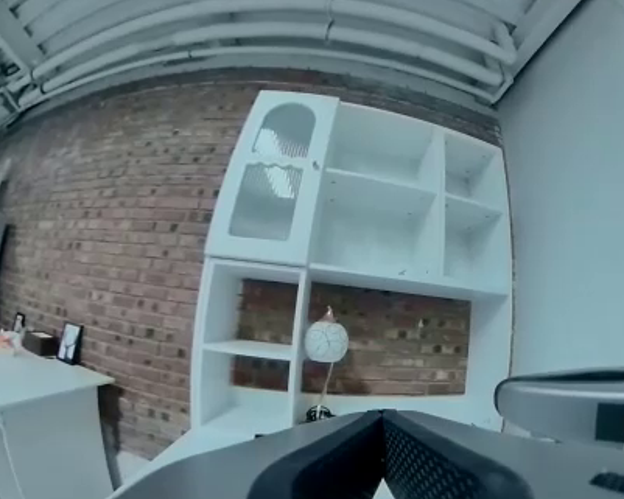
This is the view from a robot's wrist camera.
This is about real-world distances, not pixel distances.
Going straight from the point at <251, 347> to the point at <565, 404> covers 73.1cm.
Going straight from the point at <273, 112> to the point at <280, 338> covers 83.8cm.
Going straight from the point at <382, 247> to the point at <282, 366> covers 62.2cm.
The depth of the point at <565, 404> is 5.2cm.
The nearer to the camera, of the point at <273, 112> and the point at <251, 347>, is the point at <251, 347>.
The distance from the camera to the point at <280, 338> is 90.9cm.
